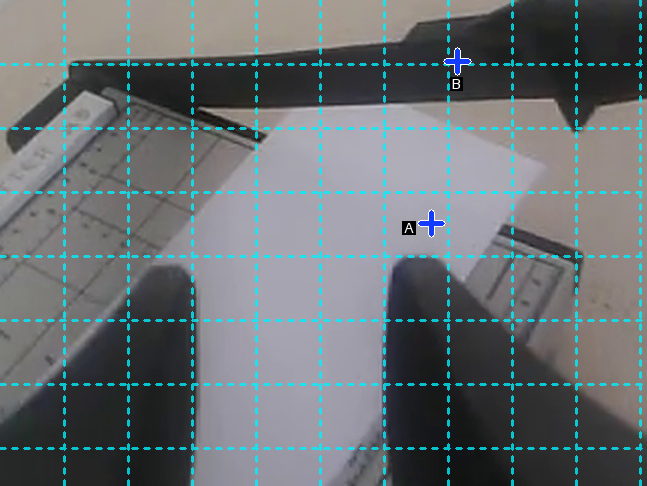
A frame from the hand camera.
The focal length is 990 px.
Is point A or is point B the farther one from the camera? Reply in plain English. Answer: In terms of distance to the camera, between point A and point B the larger belongs to point A.
